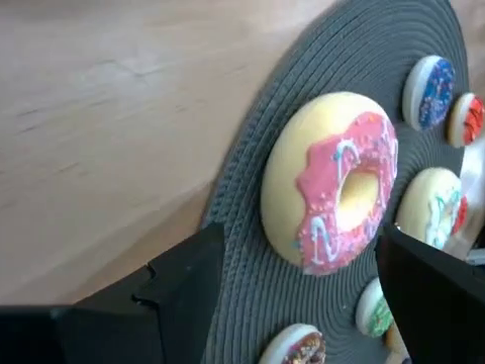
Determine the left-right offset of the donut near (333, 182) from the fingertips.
Approximately 1.3 centimeters right.
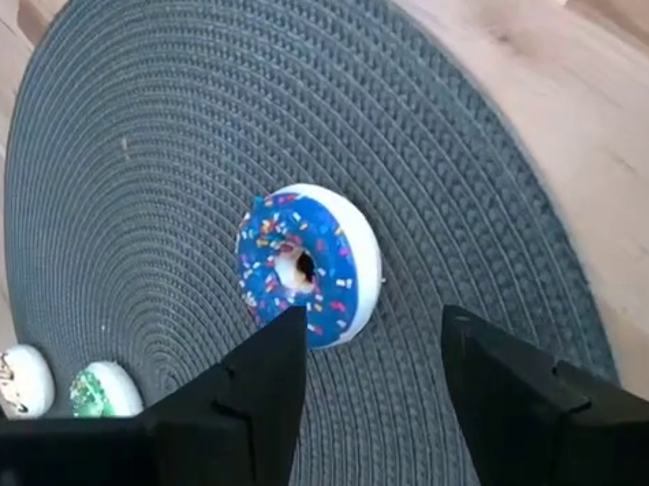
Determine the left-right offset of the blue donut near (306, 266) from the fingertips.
Approximately 1.9 centimeters left.
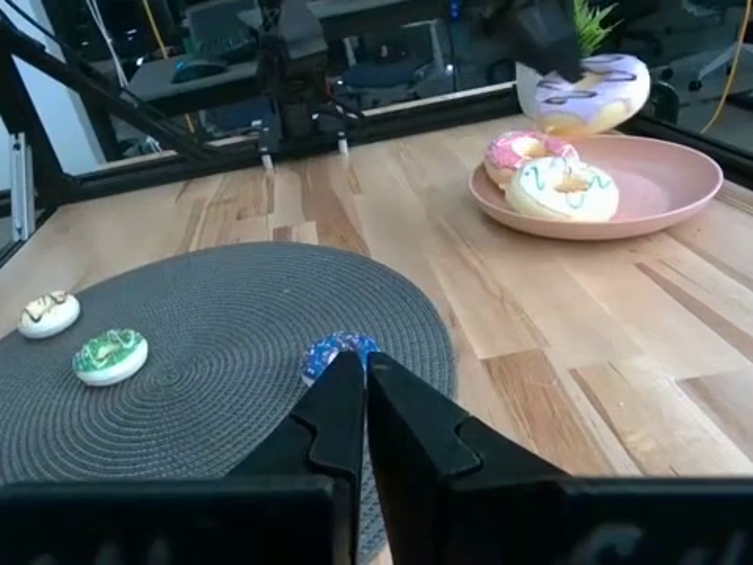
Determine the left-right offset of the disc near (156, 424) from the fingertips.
Approximately 11.1 centimeters left.
